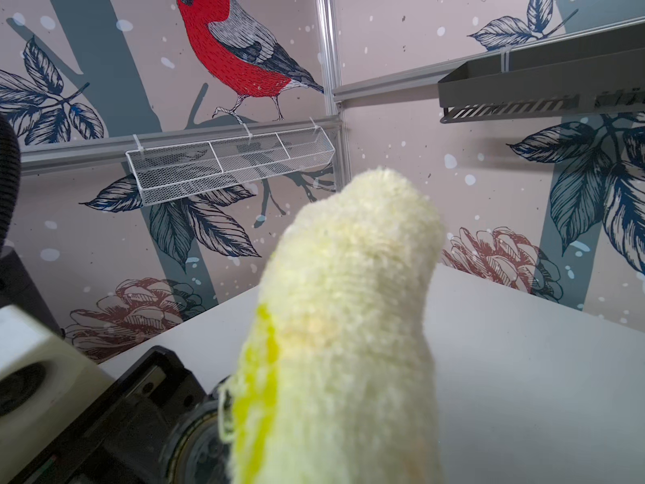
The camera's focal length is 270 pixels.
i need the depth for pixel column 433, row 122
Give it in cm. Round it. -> 62 cm
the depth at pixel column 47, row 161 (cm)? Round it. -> 46 cm
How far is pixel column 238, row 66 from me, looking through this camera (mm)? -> 649 mm
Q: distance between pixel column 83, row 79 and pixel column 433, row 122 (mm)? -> 688 mm
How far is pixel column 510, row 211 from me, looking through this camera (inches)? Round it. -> 21 in
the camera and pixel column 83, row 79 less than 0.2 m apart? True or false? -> false
